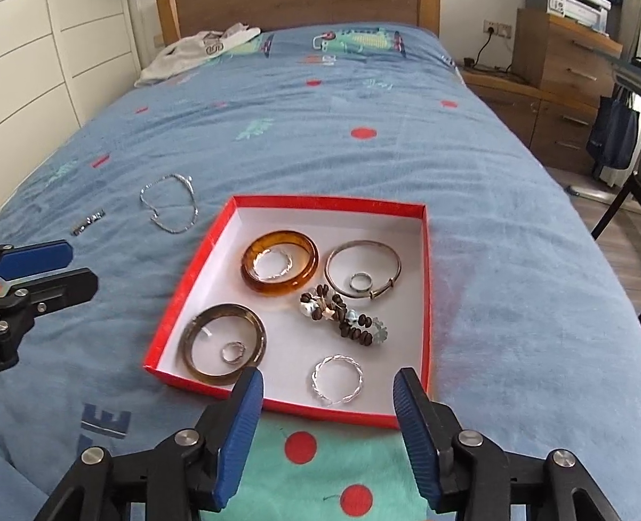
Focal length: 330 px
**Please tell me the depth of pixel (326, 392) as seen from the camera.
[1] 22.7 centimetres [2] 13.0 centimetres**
[1] 22.7 centimetres

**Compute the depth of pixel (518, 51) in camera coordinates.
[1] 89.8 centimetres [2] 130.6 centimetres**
[2] 130.6 centimetres

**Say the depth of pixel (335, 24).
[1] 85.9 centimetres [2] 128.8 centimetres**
[2] 128.8 centimetres

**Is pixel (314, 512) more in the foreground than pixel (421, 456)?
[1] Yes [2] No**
[2] No

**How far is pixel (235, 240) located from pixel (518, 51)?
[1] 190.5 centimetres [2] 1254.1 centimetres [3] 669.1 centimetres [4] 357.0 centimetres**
[1] 190.5 centimetres

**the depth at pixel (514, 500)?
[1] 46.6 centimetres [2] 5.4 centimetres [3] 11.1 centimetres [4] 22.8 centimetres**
[2] 5.4 centimetres

